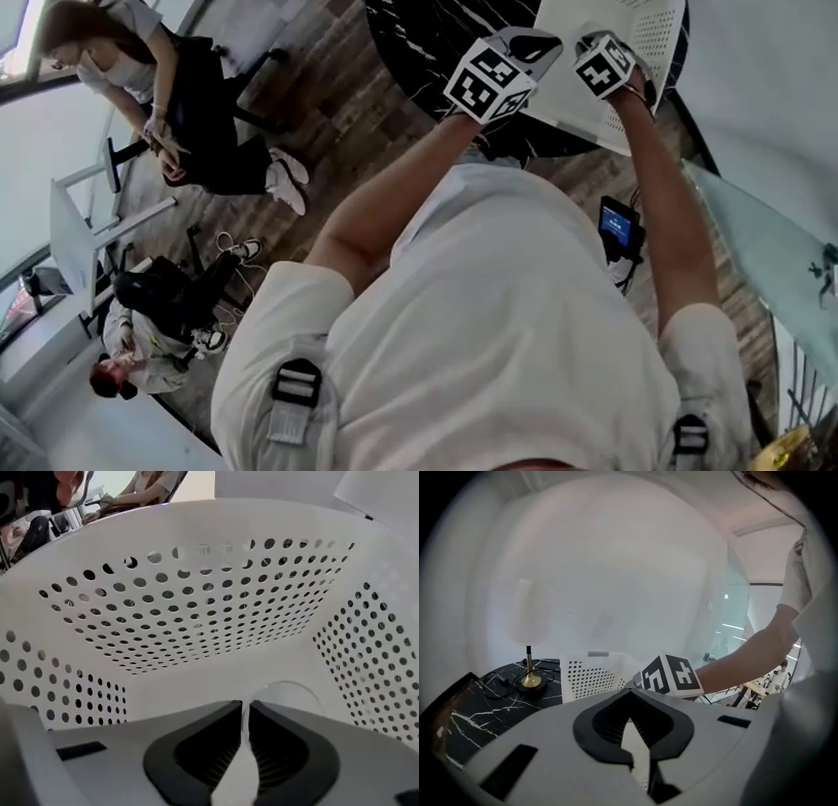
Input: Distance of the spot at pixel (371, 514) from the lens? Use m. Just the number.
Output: 0.099
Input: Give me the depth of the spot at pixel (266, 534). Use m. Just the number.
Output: 0.094
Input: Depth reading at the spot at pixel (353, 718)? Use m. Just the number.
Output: 0.166
